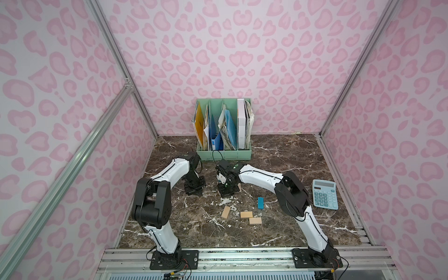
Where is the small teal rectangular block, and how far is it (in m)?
(261, 200), 0.915 m
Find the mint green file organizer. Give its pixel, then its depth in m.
(224, 125), 0.959 m
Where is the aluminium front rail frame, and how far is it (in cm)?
(121, 263), 74.8 cm
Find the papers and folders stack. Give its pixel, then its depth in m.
(218, 128), 0.960 m
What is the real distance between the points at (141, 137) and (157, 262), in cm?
71.4
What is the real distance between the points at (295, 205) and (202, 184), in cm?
42.8
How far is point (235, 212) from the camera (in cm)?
88.8
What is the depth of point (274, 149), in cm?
115.7
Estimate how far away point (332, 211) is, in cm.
88.7
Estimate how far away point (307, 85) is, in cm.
100.0
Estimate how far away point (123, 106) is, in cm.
94.5
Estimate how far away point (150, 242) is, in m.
0.803
